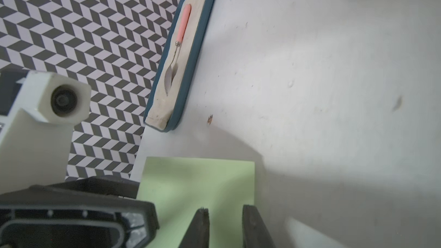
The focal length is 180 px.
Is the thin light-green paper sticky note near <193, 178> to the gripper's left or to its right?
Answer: Left!
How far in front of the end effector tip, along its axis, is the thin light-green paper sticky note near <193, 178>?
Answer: The thin light-green paper sticky note near <193, 178> is 2.5 centimetres ahead.
